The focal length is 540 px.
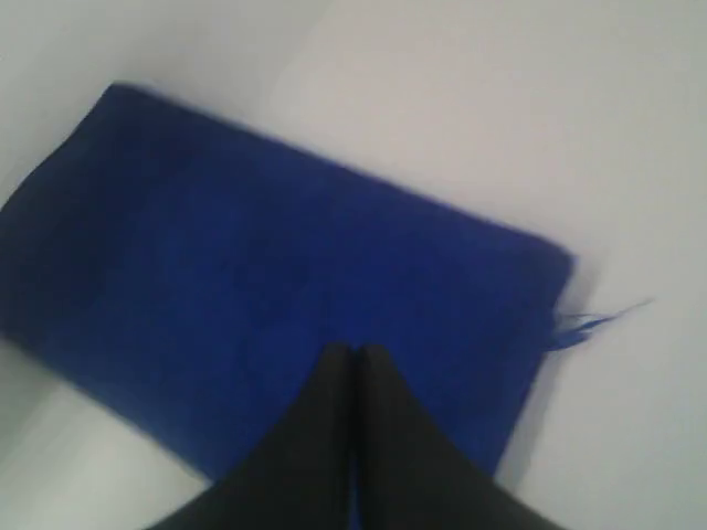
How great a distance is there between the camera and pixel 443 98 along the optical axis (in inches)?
12.33

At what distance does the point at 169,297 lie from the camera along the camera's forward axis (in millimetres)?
288

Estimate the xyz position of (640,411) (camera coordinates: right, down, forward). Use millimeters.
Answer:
(125, 73, 238)

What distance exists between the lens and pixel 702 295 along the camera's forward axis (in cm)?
24.9

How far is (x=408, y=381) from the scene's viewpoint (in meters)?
0.248

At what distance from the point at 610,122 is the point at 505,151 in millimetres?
56

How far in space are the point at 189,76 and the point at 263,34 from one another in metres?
0.055

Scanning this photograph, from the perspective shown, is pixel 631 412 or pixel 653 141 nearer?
pixel 631 412

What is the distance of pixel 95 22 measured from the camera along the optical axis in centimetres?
38.6

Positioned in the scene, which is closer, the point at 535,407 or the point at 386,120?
the point at 535,407

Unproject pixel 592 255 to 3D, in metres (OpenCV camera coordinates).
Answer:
(0.116, 0.007, 0.265)

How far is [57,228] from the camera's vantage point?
1.039ft

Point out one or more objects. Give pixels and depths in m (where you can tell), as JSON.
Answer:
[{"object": "thread", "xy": [590, 324]}, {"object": "towel", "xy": [276, 242], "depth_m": 0.288}]

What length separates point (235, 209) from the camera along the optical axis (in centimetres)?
30.0

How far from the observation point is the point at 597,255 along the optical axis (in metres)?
0.265

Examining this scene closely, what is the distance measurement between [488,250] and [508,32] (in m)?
0.142

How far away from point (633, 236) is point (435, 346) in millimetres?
110
